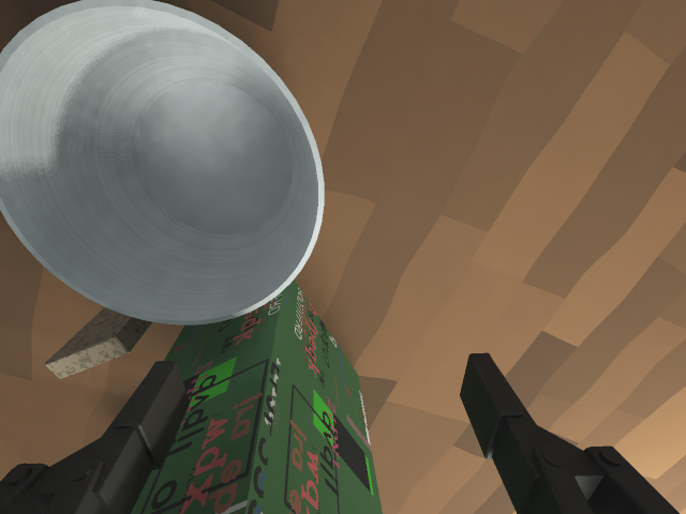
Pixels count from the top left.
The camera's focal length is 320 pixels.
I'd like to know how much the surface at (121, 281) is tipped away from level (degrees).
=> 85
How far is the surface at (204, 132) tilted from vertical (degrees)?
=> 90
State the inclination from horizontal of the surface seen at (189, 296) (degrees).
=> 84
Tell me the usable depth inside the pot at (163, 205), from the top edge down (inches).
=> 3.4
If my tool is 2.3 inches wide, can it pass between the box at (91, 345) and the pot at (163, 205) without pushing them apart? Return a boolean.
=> False
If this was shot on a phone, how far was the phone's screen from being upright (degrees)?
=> 66
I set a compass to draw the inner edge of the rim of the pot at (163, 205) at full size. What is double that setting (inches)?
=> 5.4
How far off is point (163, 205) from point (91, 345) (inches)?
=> 3.9
